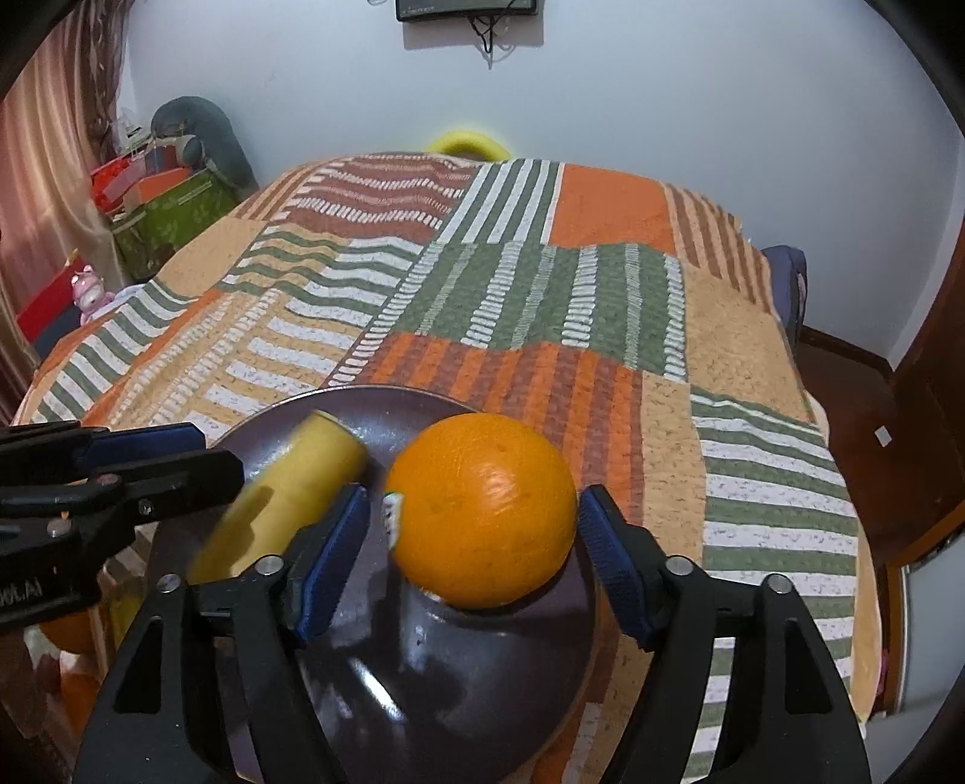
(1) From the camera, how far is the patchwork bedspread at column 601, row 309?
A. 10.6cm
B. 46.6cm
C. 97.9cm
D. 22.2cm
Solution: D.
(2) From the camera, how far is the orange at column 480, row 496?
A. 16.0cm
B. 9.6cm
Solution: B.
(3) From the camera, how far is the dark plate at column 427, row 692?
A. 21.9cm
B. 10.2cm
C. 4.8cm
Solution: B.
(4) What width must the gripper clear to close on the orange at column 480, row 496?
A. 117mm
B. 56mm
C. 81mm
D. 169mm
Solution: B.
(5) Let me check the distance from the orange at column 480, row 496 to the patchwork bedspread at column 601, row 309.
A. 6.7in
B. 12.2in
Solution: A.
